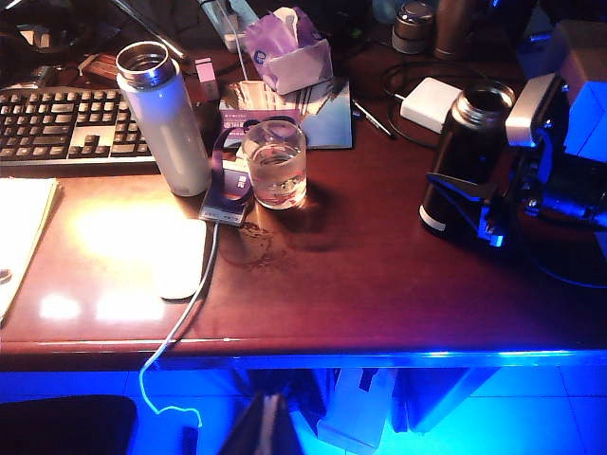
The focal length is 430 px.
Tell me the sideways offset of the thermos at (469,161) relative to the end effector. Round it. Write numbers in words.
seven inches to the right
The cup at (276,166) is how far from the camera? Round it. Write numbers in words.
twenty inches
Looking at this photo, what's the depth of the thermos at (469,161)? Round it. Write numbers in words.
seventeen inches
